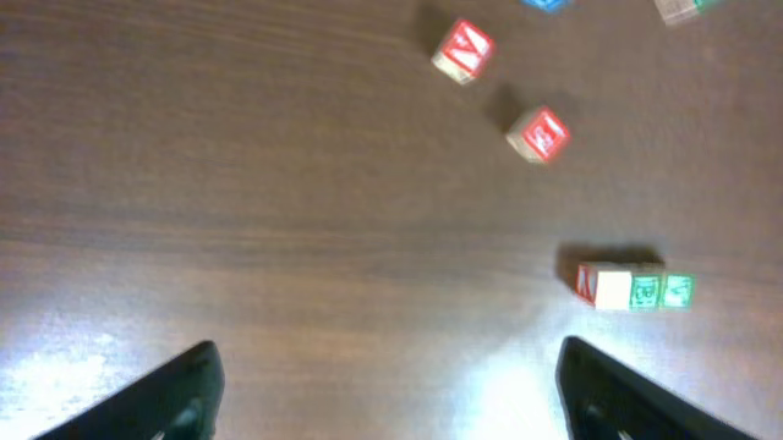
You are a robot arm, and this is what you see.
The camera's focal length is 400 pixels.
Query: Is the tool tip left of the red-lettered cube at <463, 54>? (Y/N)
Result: Y
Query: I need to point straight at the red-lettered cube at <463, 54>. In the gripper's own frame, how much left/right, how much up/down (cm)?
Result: It's 5.1 centimeters to the right and 5.4 centimeters up in the gripper's frame.
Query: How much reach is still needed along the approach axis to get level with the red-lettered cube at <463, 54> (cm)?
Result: Estimated 24.0 centimeters.
